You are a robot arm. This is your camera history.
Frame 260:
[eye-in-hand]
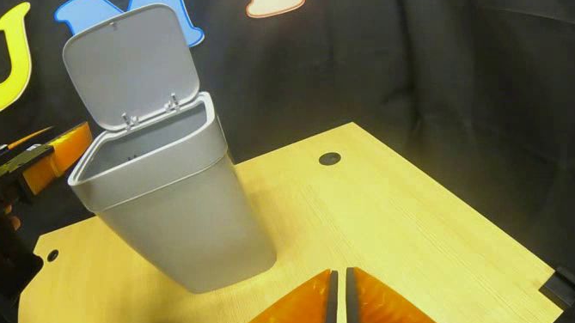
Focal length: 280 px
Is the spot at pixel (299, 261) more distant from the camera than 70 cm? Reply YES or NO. NO
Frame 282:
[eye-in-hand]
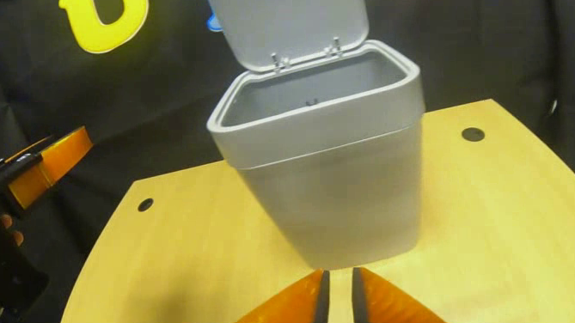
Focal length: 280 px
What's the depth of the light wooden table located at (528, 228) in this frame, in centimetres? about 29.1 cm
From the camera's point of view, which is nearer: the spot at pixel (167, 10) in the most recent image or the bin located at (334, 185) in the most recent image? the bin located at (334, 185) in the most recent image
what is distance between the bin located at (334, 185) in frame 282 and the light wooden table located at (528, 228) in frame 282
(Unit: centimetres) about 33.9 cm
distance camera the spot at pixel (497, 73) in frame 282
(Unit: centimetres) about 56.7 cm
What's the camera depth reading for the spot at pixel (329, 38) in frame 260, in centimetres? about 72.7 cm
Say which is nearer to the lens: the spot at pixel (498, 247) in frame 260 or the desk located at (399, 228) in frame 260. the spot at pixel (498, 247) in frame 260
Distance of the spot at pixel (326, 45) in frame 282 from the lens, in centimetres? about 35.9 cm
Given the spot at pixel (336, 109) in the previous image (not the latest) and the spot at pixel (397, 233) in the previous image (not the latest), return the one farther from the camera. the spot at pixel (336, 109) in the previous image (not the latest)
